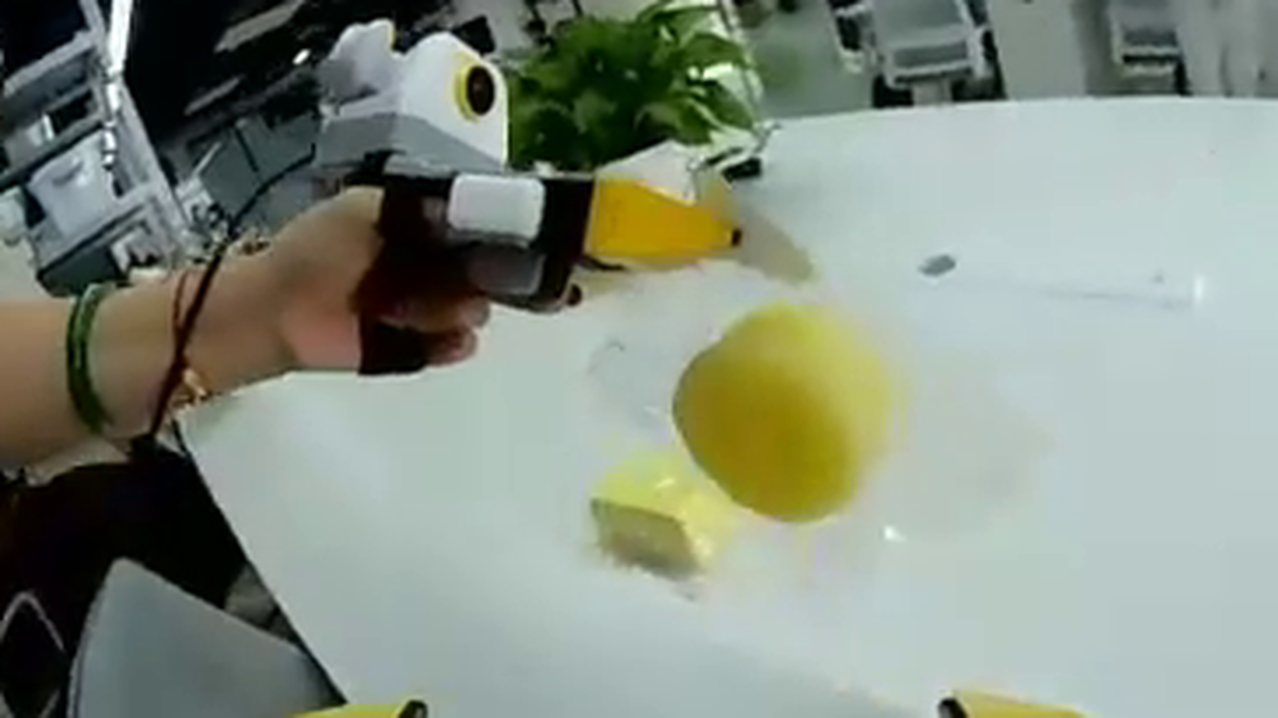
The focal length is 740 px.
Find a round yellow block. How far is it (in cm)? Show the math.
Position in the image: (789, 397)
Endpoints: (718, 484), (864, 338)
Apparent size = √((864 − 718)² + (484 − 338)²) = 206 px
Real size ≈ 7.2 cm
Depth = focal length × real size ÷ apparent size = 740 × 7.2 ÷ 206 = 25.9 cm
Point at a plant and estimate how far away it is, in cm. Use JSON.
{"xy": [610, 89], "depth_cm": 86.1}
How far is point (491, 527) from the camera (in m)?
0.553
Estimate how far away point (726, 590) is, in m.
0.417
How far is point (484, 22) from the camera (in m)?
5.363
